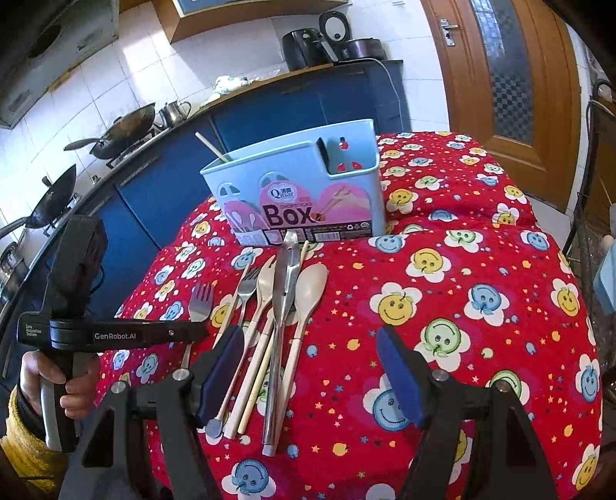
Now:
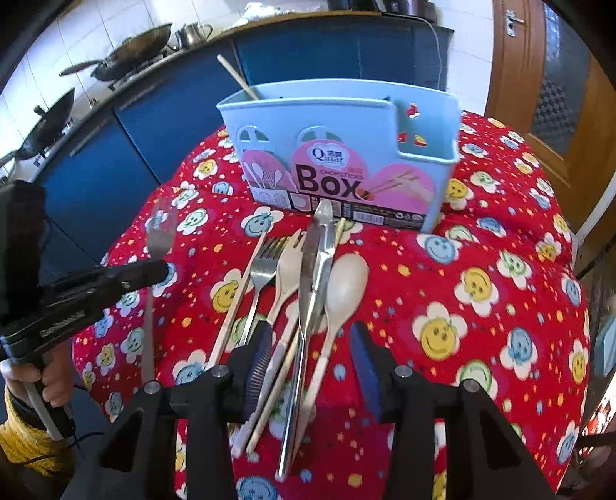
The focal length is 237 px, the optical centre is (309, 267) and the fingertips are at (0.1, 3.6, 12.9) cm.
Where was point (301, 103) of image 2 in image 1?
[255, 158]
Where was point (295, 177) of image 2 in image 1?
[264, 216]
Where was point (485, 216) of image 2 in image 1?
[434, 210]
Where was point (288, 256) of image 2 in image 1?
[264, 274]
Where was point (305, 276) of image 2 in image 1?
[278, 285]
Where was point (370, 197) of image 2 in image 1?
[322, 218]
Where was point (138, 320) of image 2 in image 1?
[151, 349]
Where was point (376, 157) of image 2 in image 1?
[315, 185]
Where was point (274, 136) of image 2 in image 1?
[243, 188]
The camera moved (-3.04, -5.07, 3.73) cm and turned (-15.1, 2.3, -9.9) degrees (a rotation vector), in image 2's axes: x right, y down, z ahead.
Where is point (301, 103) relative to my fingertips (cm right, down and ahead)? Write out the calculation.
Same point in image 1: (255, 158)
Lens distortion: too large to triangulate
Depth by eye ≈ 12.6 cm
Right of the camera ≈ -0.5 cm
Down from the camera ≈ -10.6 cm
Offset = (right, down, depth) - fingertips = (-0.5, -10.6, 12.6) - (0.1, 3.6, 12.9) = (-0.6, -14.2, -0.3) cm
Would closing now pinch that exact spot? no
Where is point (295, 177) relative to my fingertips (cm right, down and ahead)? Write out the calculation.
Same point in image 1: (264, 216)
Lens distortion: too large to triangulate
Depth by eye ≈ 18.4 cm
Right of the camera ≈ -1.1 cm
Down from the camera ≈ -7.4 cm
Offset = (right, down, depth) - fingertips = (-1.1, -7.4, 18.4) - (0.1, 3.6, 12.9) = (-1.2, -11.0, 5.5) cm
Would closing now pinch that exact spot? no
